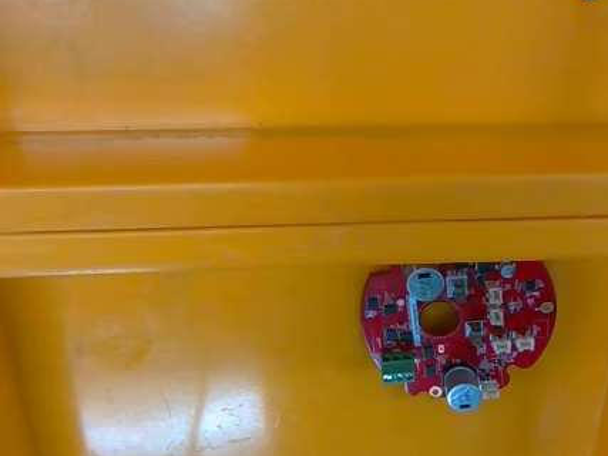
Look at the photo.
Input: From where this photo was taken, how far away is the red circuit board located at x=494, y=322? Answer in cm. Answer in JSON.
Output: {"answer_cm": 25.6}
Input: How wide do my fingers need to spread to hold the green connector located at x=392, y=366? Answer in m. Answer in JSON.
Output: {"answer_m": 0.015}
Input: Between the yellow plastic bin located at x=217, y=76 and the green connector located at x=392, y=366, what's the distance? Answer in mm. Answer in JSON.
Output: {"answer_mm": 153}
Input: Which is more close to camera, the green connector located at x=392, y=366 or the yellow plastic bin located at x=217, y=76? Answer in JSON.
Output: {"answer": "yellow plastic bin"}
